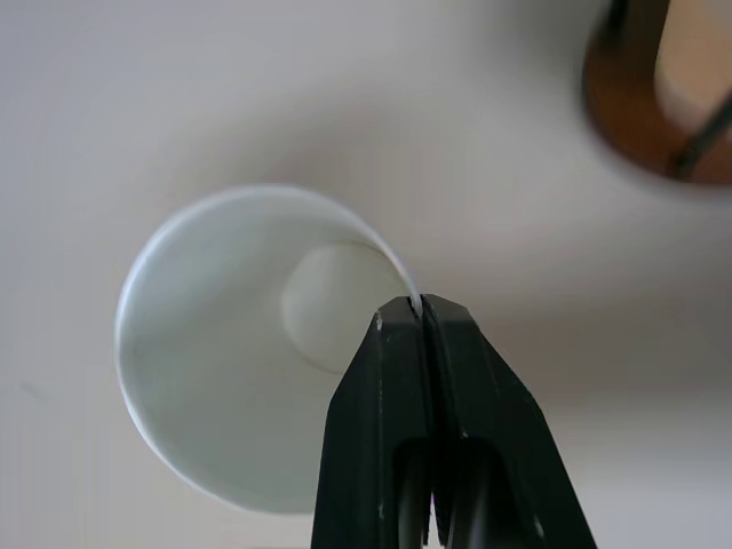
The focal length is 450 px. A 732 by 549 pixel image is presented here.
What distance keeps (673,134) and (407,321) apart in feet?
0.546

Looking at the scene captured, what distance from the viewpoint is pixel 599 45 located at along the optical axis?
7.52 inches

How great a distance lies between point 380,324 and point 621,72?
179 mm

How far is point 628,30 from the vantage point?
0.613ft

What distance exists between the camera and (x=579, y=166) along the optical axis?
19.7cm

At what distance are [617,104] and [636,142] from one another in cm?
1.8

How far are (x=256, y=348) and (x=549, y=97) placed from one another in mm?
168

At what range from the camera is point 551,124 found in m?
0.202

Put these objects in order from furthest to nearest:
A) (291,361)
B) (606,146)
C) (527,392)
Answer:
(606,146) > (291,361) > (527,392)

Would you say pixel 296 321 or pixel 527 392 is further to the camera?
pixel 296 321

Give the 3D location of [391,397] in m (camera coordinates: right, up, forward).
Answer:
(0.004, -0.017, 0.063)

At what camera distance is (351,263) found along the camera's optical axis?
6.16 inches

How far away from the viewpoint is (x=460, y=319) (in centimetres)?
7.7

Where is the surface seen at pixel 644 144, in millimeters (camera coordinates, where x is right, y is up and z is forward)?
(114, 54, 183)

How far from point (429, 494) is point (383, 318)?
0.095 ft

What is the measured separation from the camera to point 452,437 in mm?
60

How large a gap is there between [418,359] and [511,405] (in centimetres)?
1.5

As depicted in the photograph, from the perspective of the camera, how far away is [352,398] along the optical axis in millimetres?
65

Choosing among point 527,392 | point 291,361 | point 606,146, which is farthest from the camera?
point 606,146

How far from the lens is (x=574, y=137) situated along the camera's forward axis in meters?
0.198

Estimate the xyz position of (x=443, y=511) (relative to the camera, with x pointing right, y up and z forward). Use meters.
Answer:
(0.011, -0.035, 0.067)
